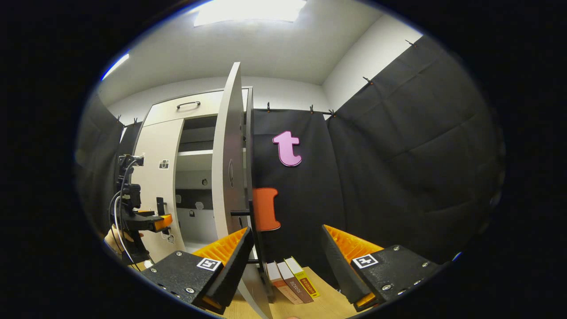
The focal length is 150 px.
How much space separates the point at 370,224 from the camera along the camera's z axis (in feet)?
2.430

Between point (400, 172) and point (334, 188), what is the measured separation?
54.3 centimetres

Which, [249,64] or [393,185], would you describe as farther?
[249,64]

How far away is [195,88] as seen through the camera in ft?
5.431

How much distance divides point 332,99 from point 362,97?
51.56 inches

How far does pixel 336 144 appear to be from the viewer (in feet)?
4.050

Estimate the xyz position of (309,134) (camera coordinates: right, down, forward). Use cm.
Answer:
(22.5, -28.8, 121.2)

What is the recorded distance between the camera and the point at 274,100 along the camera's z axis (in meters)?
1.965

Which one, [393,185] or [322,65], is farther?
[322,65]

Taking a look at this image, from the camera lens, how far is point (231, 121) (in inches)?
9.72

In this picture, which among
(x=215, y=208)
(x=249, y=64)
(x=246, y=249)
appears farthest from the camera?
(x=249, y=64)

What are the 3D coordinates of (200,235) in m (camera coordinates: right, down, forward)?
(-0.486, 0.474, 0.615)

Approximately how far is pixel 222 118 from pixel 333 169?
3.455 ft

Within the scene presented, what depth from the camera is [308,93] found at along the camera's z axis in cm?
224.2

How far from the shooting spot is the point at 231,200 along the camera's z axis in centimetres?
21.4

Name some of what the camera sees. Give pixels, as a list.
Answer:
- wooden floor [328, 305]

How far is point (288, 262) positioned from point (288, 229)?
378mm

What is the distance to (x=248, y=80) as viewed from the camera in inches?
78.92
